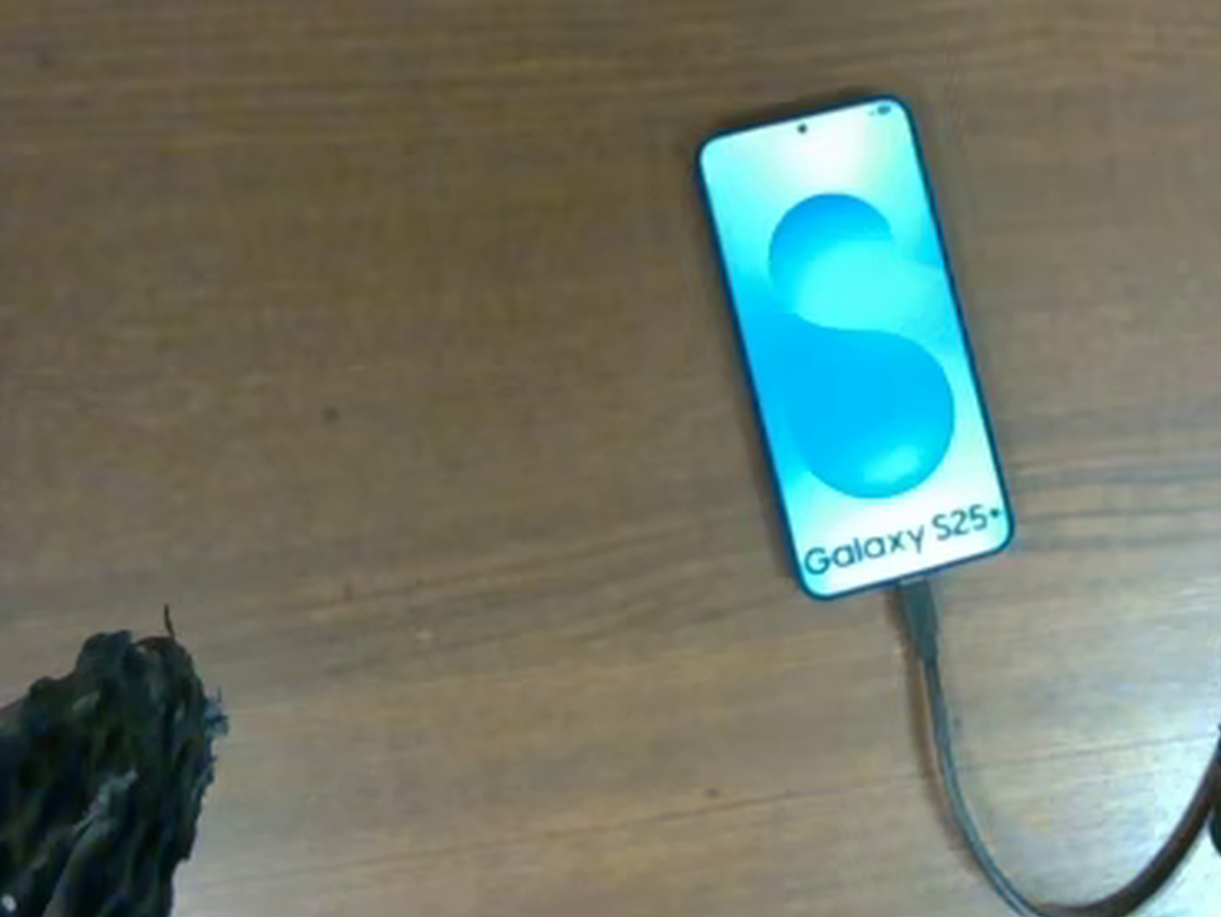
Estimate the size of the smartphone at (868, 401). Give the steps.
True span ≈ 15.7 cm
Opposite edges: (798, 118), (912, 576)
Span in the image = √((912 − 798)² + (576 − 118)²) = 472 px
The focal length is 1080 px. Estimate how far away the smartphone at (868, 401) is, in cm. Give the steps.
Distance from the camera = focal length × true span / span in the image = 1080 × 15.7 / 472 = 35.9 cm
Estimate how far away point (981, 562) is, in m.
0.368
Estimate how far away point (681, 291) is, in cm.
36.1
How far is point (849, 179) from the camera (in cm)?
36.0
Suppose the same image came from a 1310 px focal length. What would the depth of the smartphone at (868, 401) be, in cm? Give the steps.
Distance from the camera = focal length × true span / span in the image = 1310 × 15.7 / 472 = 43.6 cm
